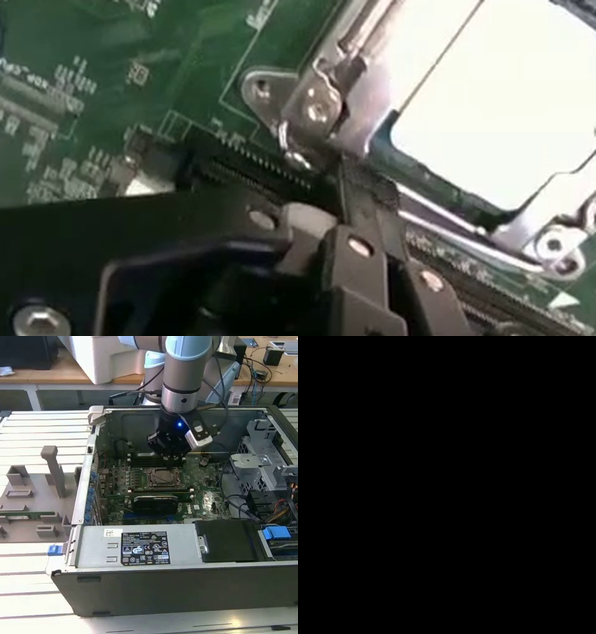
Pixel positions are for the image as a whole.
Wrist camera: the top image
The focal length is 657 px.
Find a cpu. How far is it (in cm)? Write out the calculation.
Location: (517, 97)
Endpoints: (459, 188), (574, 16)
Apparent span = √((574 − 459)² + (188 − 16)²) = 207 px
True span ≈ 4.4 cm
Distance = focal length × true span / apparent span = 657 × 4.4 / 207 = 14.0 cm
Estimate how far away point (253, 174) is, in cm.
15.9
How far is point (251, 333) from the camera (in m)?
0.115
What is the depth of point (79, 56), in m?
0.147
